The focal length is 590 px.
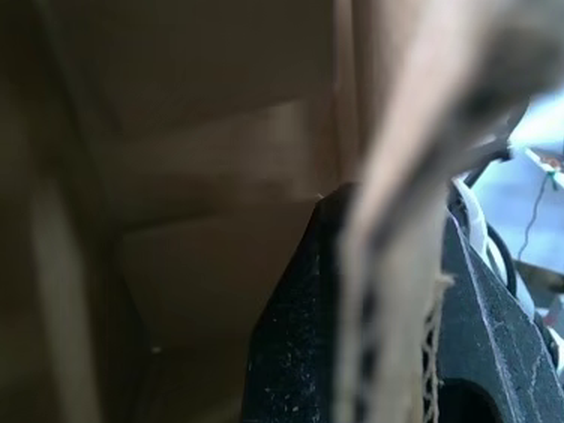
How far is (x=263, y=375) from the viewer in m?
0.065

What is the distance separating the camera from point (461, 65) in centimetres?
5.4

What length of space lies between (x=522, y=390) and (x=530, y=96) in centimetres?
3.0

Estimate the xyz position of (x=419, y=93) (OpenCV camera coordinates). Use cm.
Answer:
(1.4, -1.2, 5.9)

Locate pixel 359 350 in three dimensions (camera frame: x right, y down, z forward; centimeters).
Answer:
(0.8, 1.5, 6.5)

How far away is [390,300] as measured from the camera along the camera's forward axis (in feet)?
0.222

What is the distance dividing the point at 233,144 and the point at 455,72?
81 mm

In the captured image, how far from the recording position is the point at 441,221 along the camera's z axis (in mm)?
69

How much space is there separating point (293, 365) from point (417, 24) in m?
0.040

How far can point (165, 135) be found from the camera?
0.424 ft

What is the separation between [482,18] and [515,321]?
0.033 m

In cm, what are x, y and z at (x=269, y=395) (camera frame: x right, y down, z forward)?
(-0.1, 1.9, 6.2)

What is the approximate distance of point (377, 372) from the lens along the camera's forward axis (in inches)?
2.49

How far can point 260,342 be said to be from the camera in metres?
0.068

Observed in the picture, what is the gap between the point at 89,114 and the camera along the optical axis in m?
0.121

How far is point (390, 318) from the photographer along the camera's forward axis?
0.067 m
